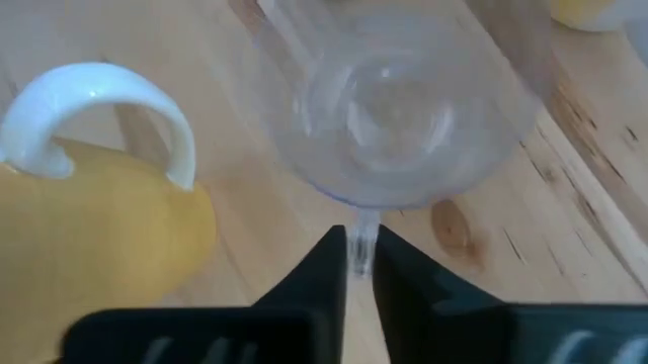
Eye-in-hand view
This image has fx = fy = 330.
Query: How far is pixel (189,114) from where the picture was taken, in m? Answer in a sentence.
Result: The camera is 0.196 m from pixel (189,114).
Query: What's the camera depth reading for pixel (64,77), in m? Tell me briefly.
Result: Roughly 0.090 m from the viewpoint.
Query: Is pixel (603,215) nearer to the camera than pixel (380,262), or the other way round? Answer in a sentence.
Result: Pixel (380,262) is the nearer one.
